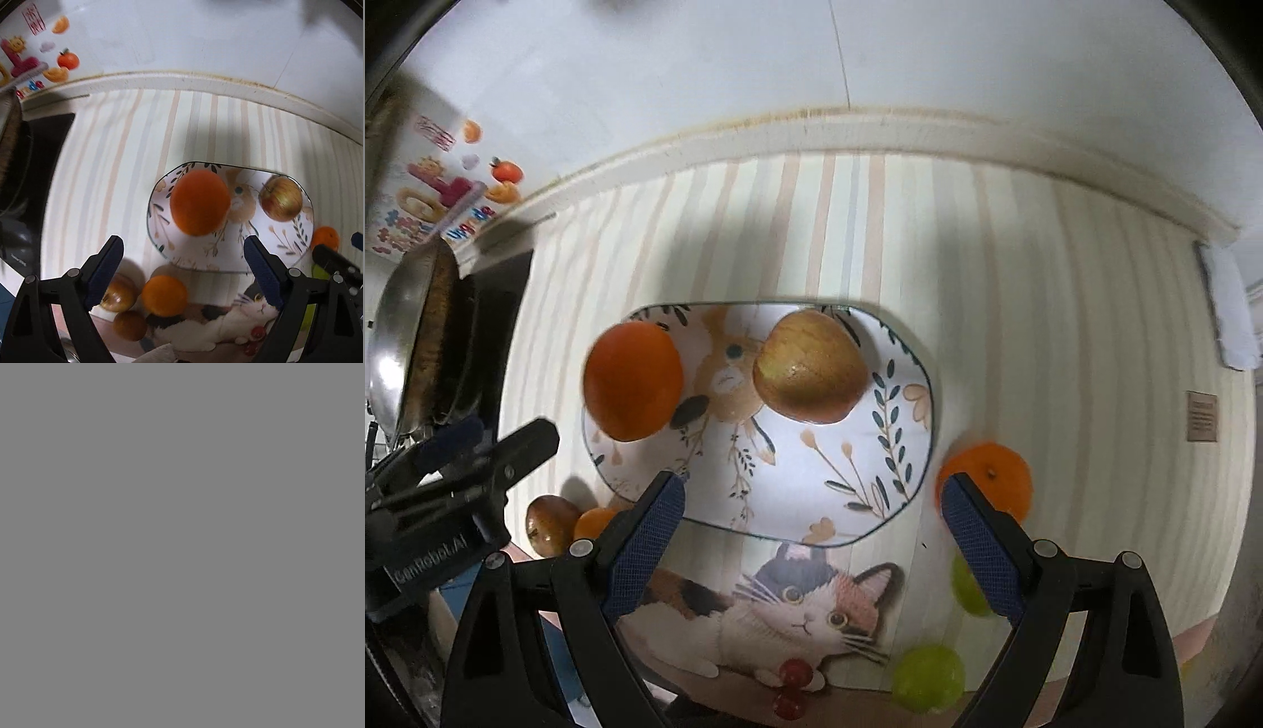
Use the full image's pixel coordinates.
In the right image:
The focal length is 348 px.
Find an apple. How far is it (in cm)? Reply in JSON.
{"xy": [812, 368], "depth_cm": 18.3}
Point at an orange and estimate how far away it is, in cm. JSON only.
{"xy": [994, 477], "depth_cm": 17.0}
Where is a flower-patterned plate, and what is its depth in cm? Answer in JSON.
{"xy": [841, 504], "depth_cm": 22.0}
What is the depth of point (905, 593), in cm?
21.1
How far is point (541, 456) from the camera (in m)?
0.116
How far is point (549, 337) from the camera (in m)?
0.318
